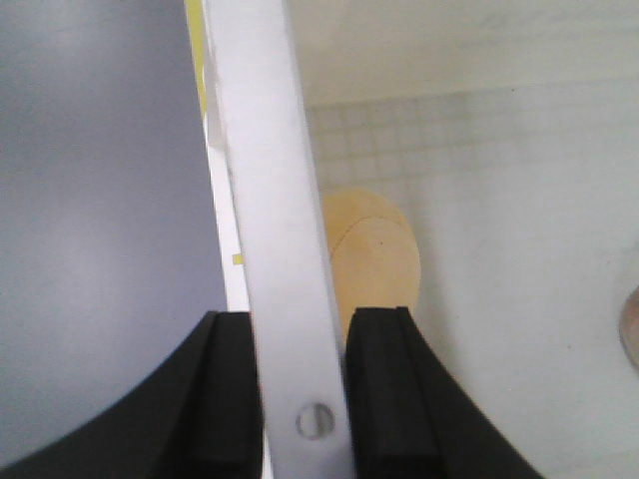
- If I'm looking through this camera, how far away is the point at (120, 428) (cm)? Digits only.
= 7.1
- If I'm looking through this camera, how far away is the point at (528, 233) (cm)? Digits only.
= 34.4
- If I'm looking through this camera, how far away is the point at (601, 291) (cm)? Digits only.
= 34.4
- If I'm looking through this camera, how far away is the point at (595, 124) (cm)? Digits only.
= 36.7
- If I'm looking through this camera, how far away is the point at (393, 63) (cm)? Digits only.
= 29.4
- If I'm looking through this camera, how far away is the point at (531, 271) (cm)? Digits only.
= 34.0
